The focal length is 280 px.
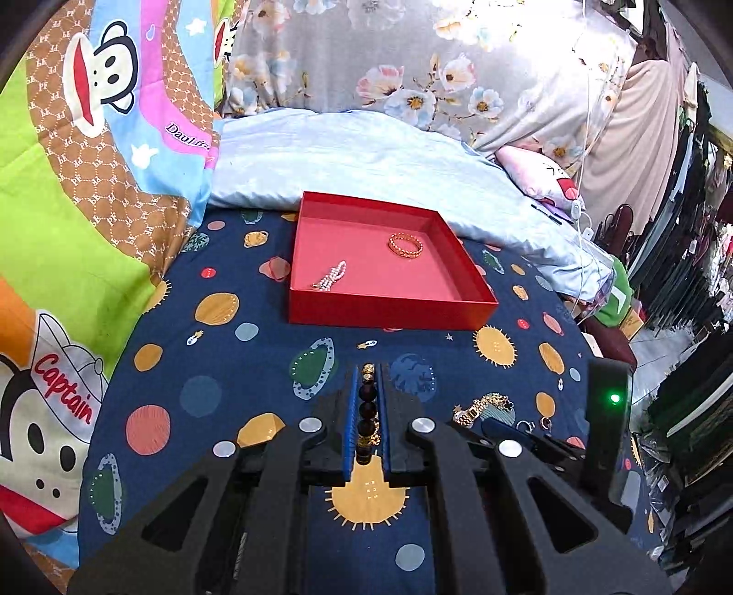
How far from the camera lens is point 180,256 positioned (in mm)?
330

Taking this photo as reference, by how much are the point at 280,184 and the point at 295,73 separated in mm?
802

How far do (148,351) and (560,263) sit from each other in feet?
2.748

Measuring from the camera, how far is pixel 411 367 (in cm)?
28.3

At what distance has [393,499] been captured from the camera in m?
0.183

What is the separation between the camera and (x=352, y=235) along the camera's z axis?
17.44 inches

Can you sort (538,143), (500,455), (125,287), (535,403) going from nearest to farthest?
1. (500,455)
2. (125,287)
3. (535,403)
4. (538,143)

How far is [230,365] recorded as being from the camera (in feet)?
0.777

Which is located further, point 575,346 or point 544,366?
point 575,346

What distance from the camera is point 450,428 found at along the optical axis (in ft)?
0.250

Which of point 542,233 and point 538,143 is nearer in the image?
point 542,233

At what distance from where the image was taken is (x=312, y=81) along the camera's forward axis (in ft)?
2.871

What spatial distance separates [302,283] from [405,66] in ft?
3.490

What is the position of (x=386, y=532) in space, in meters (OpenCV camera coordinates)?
(0.015, 0.180, 0.160)

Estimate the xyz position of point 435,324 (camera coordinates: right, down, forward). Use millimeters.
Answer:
(80, 32, 323)

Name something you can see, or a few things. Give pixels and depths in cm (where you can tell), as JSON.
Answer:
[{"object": "pearl bracelet", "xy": [331, 277]}, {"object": "gold bangle", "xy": [405, 245]}, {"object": "dark bead bracelet", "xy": [366, 411]}, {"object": "red tray", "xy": [458, 261], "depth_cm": 40.8}, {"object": "light blue sheet", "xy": [366, 150], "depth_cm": 74.2}]

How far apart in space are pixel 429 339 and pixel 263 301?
194 mm

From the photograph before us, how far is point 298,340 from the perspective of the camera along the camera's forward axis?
0.278m
